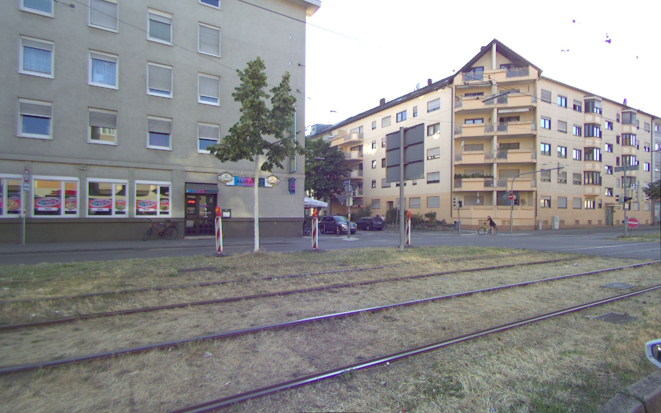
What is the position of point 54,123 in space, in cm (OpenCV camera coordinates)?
(-1290, -381, 1568)

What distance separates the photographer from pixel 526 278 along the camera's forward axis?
705 centimetres

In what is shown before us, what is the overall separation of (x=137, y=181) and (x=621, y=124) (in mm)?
57247

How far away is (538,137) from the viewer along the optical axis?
36.6 metres

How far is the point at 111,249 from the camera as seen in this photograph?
13329mm

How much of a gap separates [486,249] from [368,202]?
125 feet

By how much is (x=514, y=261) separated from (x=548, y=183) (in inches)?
1347

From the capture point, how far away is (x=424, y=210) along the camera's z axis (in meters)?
41.0

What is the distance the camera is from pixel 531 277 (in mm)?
7034

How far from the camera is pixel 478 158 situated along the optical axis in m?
35.5

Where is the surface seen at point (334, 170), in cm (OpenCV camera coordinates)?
(18, -528, 4886)

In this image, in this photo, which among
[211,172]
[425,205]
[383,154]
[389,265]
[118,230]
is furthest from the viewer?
[425,205]

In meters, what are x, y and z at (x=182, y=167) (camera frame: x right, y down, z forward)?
(-8.21, -2.20, 18.53)

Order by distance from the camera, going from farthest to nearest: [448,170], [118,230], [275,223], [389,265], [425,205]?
1. [425,205]
2. [448,170]
3. [275,223]
4. [118,230]
5. [389,265]

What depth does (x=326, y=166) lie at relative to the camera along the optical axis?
46.6 m

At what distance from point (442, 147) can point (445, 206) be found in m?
6.45

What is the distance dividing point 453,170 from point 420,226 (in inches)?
294

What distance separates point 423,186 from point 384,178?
2949cm

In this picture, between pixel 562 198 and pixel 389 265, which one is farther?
pixel 562 198

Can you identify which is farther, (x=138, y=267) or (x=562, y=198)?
(x=562, y=198)

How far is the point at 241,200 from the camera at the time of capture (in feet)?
66.3

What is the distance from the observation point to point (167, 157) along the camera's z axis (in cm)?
1815

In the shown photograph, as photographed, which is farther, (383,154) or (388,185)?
(388,185)
